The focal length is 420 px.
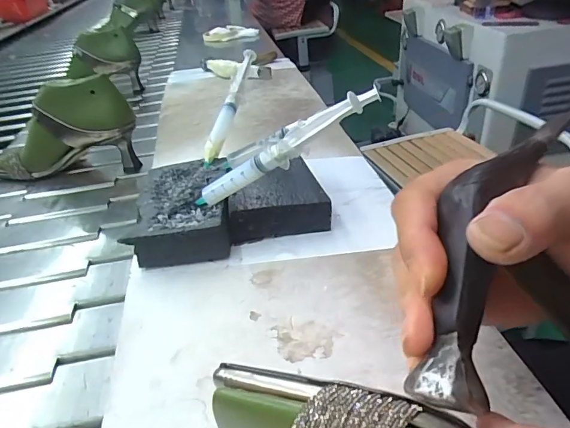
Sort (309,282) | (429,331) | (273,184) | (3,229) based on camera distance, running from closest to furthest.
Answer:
(429,331) → (309,282) → (273,184) → (3,229)

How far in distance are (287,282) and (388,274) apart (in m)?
0.079

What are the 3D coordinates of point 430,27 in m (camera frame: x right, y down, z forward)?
(0.554, -0.711, 1.611)

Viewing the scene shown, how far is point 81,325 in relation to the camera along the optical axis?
0.380 meters

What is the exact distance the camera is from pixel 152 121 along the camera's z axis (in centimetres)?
80.4

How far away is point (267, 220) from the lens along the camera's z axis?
14.29 inches

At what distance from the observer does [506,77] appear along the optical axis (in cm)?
124.1

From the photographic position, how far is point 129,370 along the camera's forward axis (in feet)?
0.893

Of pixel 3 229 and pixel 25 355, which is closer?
pixel 25 355

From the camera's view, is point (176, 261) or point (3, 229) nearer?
point (176, 261)

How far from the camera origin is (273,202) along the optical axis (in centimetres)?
36.2

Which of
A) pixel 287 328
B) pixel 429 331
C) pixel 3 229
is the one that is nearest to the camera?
pixel 429 331

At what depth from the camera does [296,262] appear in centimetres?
34.4

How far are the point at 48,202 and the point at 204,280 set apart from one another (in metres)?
0.372

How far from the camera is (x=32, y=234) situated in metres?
0.514

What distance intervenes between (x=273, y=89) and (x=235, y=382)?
1.940 ft

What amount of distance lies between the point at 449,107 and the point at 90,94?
1346 millimetres

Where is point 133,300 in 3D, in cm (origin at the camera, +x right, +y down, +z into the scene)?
(-11.6, 6.6, 32.3)

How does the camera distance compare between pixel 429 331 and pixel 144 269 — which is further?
pixel 144 269

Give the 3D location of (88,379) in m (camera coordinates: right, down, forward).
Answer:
(-0.154, 0.130, 0.332)

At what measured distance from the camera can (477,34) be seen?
1.325 metres

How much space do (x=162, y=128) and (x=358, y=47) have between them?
231.8cm

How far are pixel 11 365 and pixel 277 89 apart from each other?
53.0 cm
